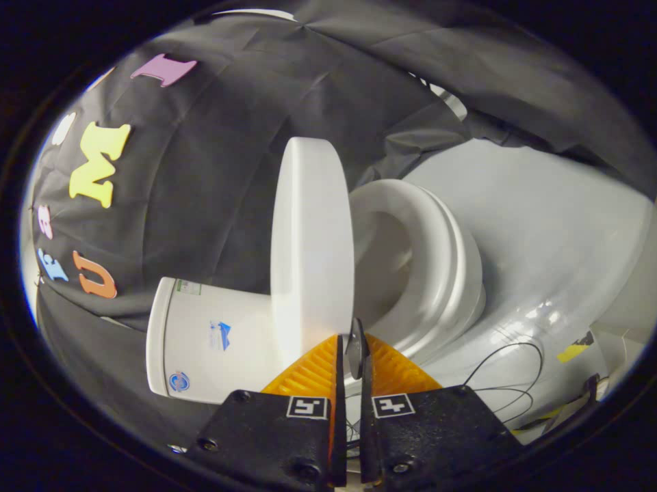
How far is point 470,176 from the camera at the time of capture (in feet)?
2.139

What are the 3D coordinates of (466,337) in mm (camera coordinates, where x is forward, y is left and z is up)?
(467, -373, -293)

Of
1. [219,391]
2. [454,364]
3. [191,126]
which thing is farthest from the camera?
[191,126]

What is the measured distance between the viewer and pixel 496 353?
0.370 meters

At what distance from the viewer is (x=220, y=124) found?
2.100ft

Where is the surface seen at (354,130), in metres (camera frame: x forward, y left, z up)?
(0.832, -0.099, 0.582)

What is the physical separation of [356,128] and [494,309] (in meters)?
0.933

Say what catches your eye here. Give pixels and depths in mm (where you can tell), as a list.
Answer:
- toilet seat (436, 259)
- cistern (207, 342): 386 mm
- pale floor (521, 197): 466 mm
- toilet lid (311, 246)

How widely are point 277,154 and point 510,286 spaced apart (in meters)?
0.989

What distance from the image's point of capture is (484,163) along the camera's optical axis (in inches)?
24.05

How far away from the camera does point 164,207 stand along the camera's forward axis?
28.38 inches

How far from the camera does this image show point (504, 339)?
0.375 meters

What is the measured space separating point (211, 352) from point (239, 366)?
0.232 ft

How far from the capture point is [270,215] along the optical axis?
1.004m

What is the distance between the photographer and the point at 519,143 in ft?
1.568

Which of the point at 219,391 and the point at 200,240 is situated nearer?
the point at 219,391

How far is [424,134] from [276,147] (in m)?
0.650

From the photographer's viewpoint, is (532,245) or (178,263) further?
(178,263)
